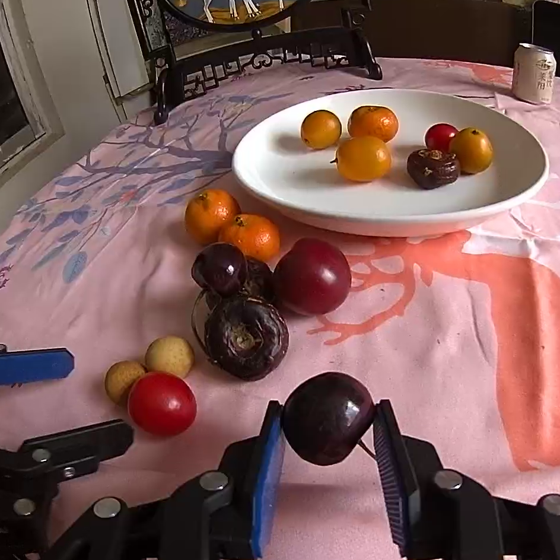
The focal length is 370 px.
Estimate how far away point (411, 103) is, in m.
0.336
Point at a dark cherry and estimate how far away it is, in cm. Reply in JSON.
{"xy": [330, 419], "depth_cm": 10.8}
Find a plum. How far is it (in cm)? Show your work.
Location: (314, 277)
Endpoints: (294, 314), (329, 244)
Size in the image = sqrt((329 - 294)^2 + (314 - 244)^2) = 78 px
Actual size: about 3.9 cm
Depth = focal length * actual size / size in the image = 370 * 3.9 / 78 = 18.5 cm
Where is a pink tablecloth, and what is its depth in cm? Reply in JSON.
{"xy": [545, 348], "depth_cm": 16.3}
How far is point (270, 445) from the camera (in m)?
0.096
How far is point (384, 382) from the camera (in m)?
0.167
